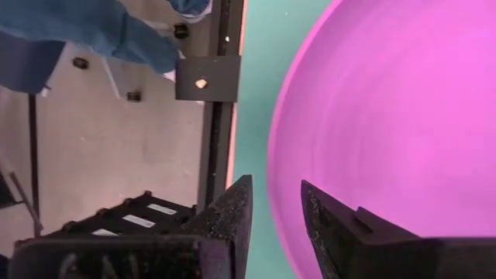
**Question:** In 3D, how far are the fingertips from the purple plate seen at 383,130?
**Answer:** The purple plate seen at 383,130 is 66 mm away.

